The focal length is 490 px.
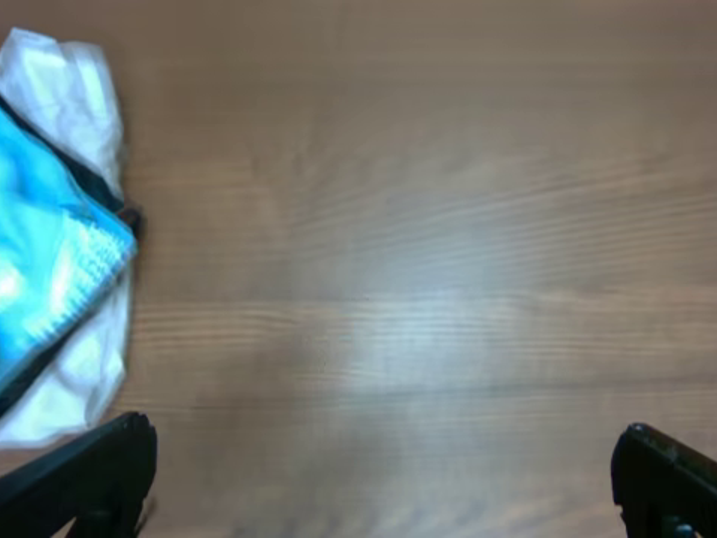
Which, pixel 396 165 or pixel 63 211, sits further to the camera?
pixel 396 165

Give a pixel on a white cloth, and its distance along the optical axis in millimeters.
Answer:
(66, 90), 355 millimeters

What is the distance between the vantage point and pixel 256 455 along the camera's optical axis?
36.9 centimetres

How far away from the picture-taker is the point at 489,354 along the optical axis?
0.390m

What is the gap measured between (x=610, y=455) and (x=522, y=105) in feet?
1.023

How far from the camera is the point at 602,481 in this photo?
1.218 ft

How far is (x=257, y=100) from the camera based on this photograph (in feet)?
1.414

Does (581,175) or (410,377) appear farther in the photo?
(581,175)

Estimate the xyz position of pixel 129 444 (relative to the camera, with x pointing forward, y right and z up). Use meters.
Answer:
(0.090, -0.041, -0.032)

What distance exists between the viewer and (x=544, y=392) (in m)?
0.385

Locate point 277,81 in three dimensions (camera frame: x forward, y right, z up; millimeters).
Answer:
(436, -71, 166)

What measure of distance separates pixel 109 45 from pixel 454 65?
30.8 cm

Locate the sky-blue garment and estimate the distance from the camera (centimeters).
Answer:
(21, 254), 29.5 centimeters

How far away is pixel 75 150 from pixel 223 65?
15.2 cm

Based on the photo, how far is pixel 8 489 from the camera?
0.215ft

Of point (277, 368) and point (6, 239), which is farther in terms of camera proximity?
point (277, 368)

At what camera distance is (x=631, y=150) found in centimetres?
43.3

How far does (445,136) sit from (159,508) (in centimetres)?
37.4

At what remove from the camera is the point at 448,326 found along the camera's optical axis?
39.3 cm
